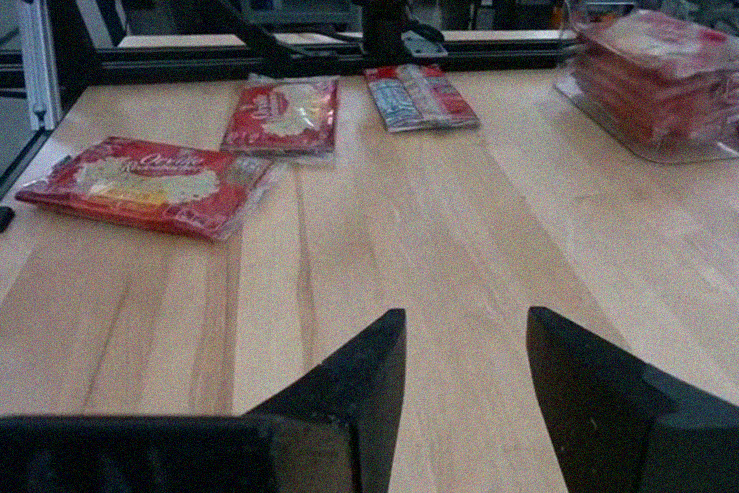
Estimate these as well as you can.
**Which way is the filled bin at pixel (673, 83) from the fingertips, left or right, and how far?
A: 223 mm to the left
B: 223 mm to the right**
B

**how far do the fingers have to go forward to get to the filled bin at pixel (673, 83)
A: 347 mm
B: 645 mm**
A

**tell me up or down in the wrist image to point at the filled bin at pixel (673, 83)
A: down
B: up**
B

